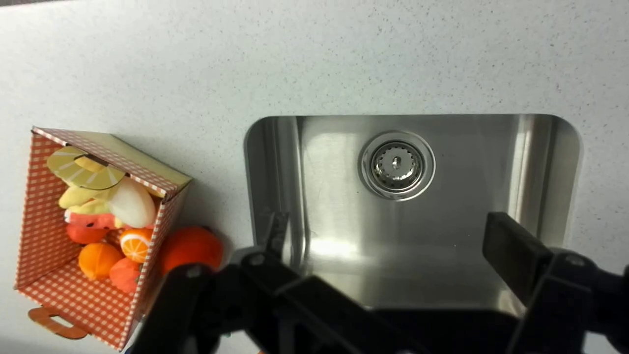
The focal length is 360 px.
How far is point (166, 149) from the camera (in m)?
0.495
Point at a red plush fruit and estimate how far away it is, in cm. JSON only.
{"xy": [125, 269], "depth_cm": 50.9}
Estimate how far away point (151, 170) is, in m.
0.444
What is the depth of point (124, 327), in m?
0.474
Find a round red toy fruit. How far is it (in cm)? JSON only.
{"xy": [193, 246], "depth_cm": 45.9}
